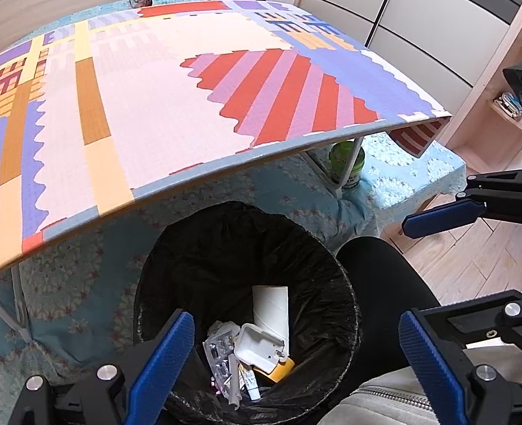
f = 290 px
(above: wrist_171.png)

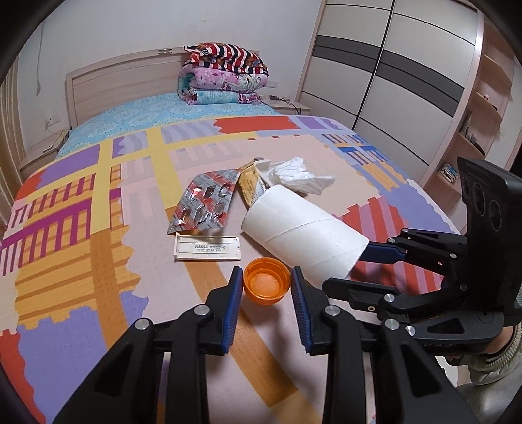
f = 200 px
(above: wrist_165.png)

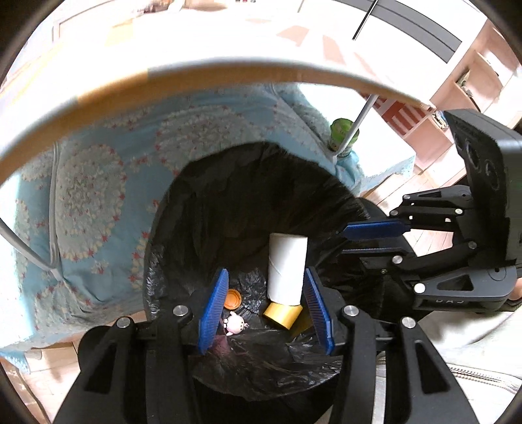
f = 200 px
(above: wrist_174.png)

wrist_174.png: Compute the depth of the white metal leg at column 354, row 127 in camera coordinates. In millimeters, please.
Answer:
365
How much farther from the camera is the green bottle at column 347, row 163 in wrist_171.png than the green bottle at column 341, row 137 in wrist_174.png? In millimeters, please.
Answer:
103
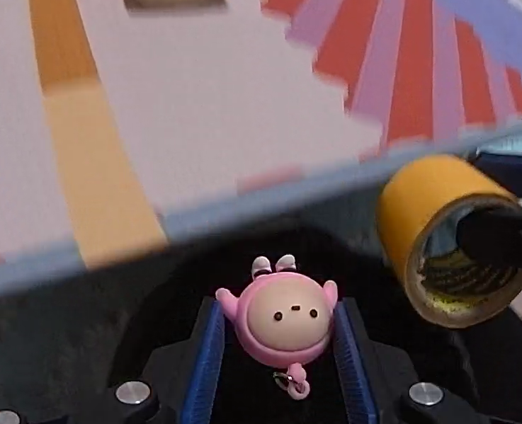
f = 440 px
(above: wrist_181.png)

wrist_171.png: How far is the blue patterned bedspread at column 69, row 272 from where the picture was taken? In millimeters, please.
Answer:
391
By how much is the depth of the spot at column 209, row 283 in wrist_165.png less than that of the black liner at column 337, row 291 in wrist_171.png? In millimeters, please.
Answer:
164
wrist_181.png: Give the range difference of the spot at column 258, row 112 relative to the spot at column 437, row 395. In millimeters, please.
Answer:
100
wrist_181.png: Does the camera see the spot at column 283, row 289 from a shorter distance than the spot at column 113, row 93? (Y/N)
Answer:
Y
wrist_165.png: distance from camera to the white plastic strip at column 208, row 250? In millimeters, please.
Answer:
166
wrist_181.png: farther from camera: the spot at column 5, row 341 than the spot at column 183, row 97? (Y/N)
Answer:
Y
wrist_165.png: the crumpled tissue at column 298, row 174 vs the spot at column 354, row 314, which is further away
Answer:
crumpled tissue at column 298, row 174
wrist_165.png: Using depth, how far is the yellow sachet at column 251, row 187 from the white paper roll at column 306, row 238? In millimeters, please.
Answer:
87
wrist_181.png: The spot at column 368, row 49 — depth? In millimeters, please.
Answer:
226
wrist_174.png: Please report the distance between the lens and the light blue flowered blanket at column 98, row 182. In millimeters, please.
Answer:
266
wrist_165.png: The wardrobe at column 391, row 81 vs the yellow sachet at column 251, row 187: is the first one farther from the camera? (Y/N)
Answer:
Y
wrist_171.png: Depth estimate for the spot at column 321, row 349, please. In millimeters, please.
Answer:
307
